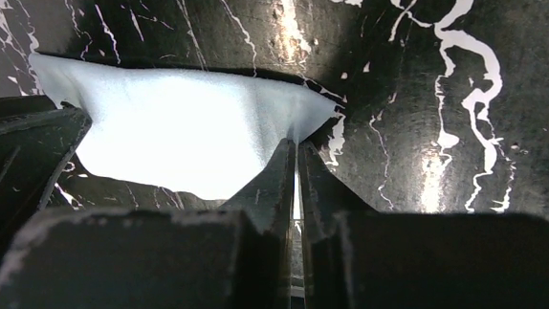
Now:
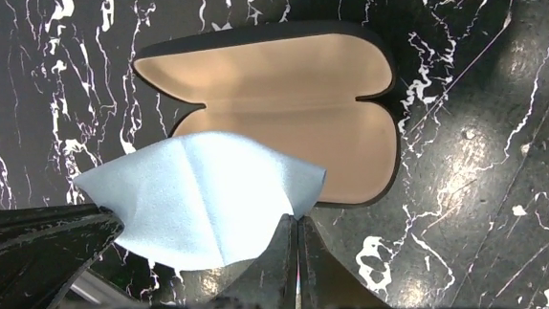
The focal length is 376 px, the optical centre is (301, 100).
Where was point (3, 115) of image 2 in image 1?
out of view
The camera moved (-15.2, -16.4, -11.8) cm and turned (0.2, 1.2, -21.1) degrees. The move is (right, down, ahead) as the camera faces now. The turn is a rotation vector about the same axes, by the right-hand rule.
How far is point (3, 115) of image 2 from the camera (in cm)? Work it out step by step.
Same point in image 1: out of view, so can't triangulate
Depth by eye ≈ 43.5 cm
